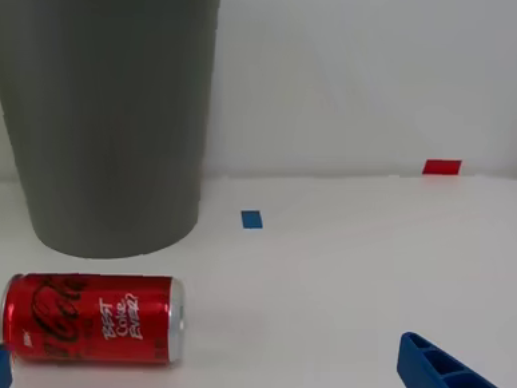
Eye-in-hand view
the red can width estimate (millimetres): 54
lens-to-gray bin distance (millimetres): 378
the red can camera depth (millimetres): 303
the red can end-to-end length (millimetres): 106
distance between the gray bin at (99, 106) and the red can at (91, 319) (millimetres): 156
